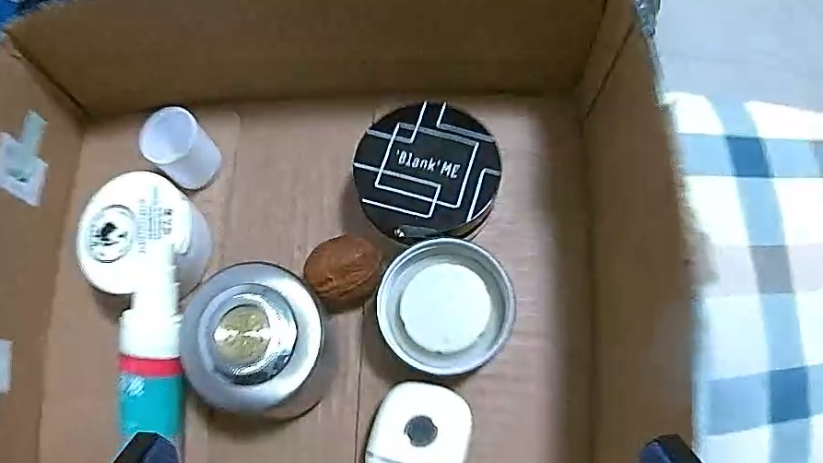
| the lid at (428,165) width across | 7cm |
